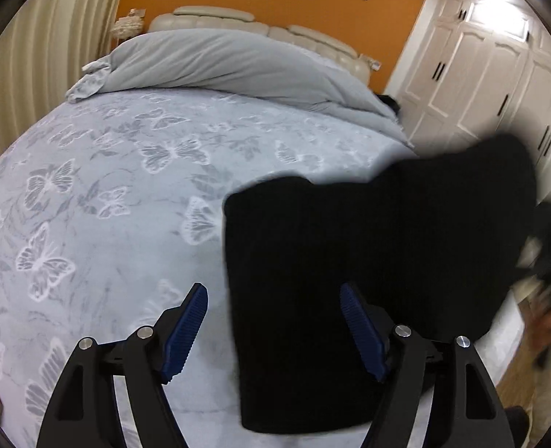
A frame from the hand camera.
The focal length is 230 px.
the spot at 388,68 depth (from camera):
166.4 cm
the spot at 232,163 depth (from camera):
41.6 cm
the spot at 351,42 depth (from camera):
146.3 cm
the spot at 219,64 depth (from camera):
64.3 cm
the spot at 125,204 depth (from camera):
27.3 cm
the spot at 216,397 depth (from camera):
15.6 cm
